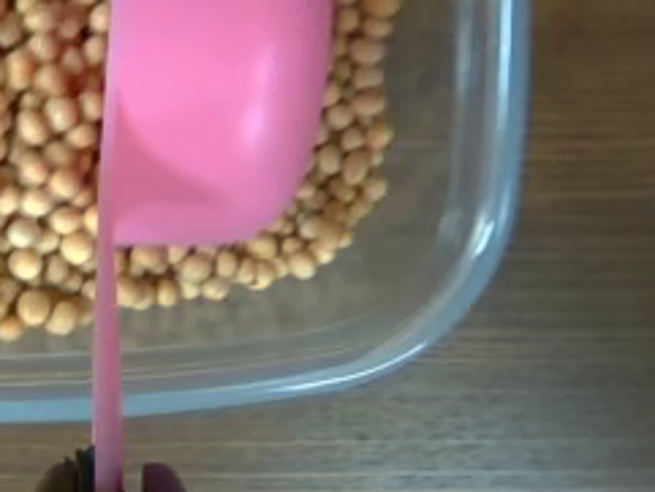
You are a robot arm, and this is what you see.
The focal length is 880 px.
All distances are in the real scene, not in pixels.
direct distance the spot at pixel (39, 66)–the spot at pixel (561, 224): 164 mm
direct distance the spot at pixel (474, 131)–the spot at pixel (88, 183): 75 mm
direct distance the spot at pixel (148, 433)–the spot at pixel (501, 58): 141 mm
